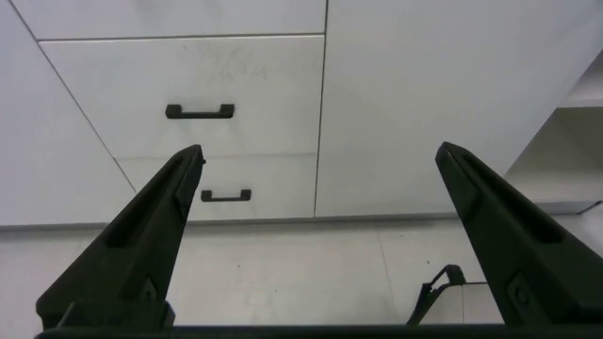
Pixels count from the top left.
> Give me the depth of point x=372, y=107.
The depth is 0.491 m.
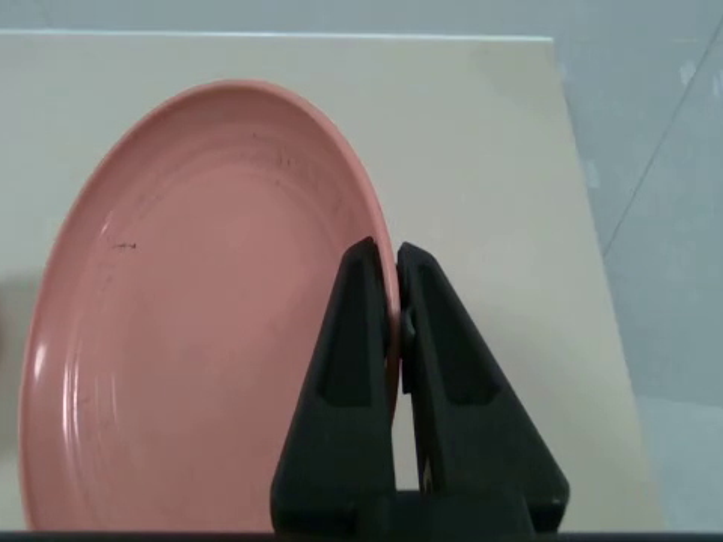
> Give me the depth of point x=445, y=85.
The depth is 0.452 m.
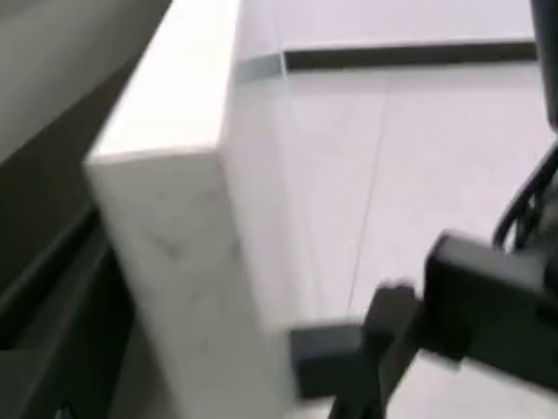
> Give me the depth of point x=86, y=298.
The depth is 0.091 m.
